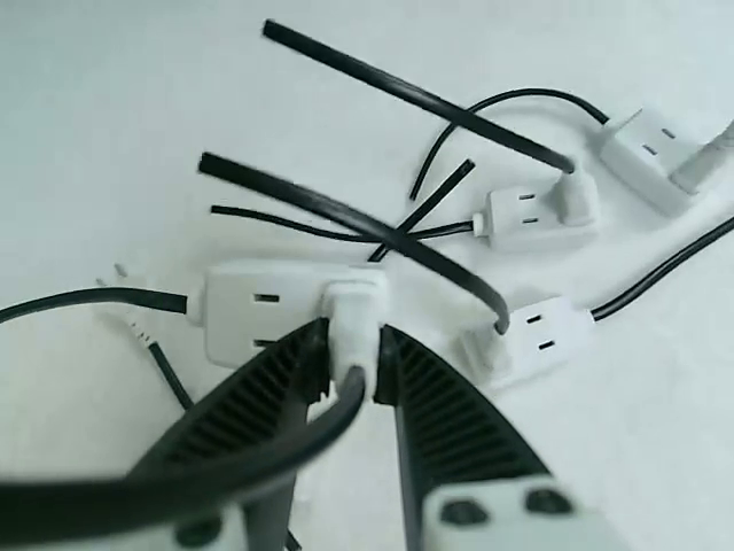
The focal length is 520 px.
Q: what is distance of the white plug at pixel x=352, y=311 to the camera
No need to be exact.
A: approx. 14 centimeters
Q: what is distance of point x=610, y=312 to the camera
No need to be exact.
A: approx. 24 centimeters
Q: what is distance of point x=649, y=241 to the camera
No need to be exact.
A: approx. 25 centimeters
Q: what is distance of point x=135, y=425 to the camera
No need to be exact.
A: approx. 27 centimeters
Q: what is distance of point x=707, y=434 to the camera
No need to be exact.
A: approx. 22 centimeters
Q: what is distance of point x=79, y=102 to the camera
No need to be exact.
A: approx. 35 centimeters
